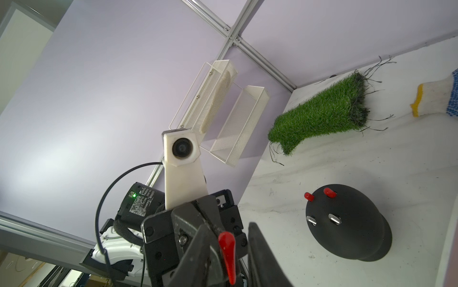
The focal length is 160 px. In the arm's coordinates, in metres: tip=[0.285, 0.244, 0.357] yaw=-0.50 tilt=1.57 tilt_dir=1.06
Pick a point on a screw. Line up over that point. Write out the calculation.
Screw: pixel (183, 238)
Spot straight below the gripper: (235, 236)
Offset right in the image ≈ -0.064 m
Offset up in the image ≈ 0.030 m
Image right, in the arm's axes = (cos(yaw), sin(yaw)) = (cos(-0.50), sin(-0.50)) = (0.878, -0.479)
Image up, in the arm's axes = (-sin(yaw), cos(yaw)) = (0.479, 0.878)
Move = offset right · image right + offset up · image up = -0.064 · (0.878, -0.479) + 0.030 · (0.479, 0.878) = (-0.042, 0.057) m
New position = tip + move = (0.285, 0.244) + (-0.042, 0.057) = (0.243, 0.301) m
Length of the move = √((-0.042)² + 0.057²) = 0.071 m
Lined up before the move (within 0.02 m)? 0.071 ≥ 0.02, so no
